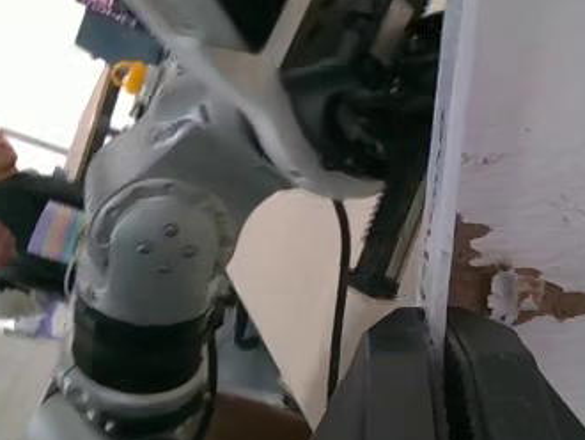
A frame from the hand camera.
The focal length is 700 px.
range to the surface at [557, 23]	11cm
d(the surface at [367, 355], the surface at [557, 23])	7cm
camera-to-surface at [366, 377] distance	8cm
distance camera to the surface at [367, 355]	8cm
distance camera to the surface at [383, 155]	19cm
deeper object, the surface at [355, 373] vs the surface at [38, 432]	the surface at [38, 432]
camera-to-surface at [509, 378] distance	7cm
